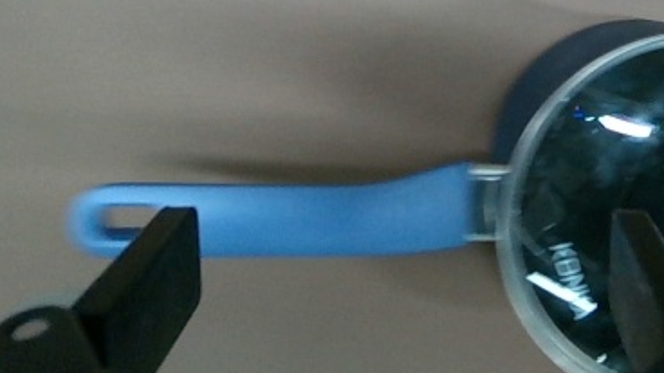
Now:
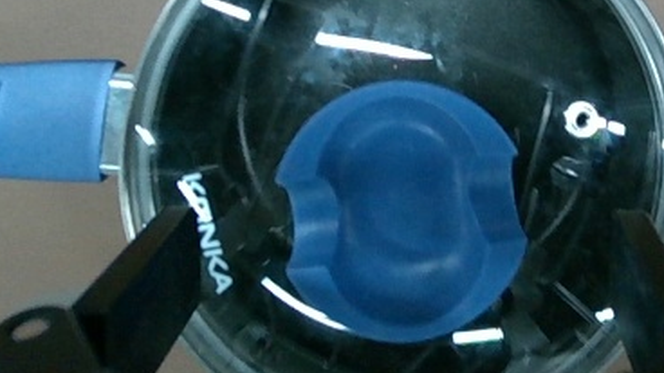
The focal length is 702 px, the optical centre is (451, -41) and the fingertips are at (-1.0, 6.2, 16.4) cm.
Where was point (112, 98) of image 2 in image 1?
[476, 188]
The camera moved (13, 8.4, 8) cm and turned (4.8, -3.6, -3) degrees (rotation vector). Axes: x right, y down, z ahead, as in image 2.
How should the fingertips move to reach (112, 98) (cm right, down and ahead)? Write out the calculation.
Same point in image 1: (476, 188)
Lens distortion: small
Corrected for the turn = (476, 188) rotated by (-4.8, 3.6, 3) degrees = (508, 258)
Shift in x = 508 - 112 = 396 px
Pixels from centre = 508 - 451 = 57 px
Depth = (focal length * move right - pixels from centre * move ahead) / shift = (702 * 13 - 57 * 8) / 396 = (9126 - 456) / 396 = 8670 / 396 = 21.9 cm
Right of the camera = (x - centre x) * depth / focal length = (112 - 451) * 21.9 / 702 = -10.6 cm
Down from the camera = (y - centre y) * depth / focal length = (98 - (-41)) * 21.9 / 702 = 4.3 cm
From the fingertips = (right, down, depth) - fingertips = (-10.6, 4.3, 21.9) - (-1.0, 6.2, 16.4) = (-9.6, -1.9, 5.5) cm
Would closing now pinch that exact spot? no
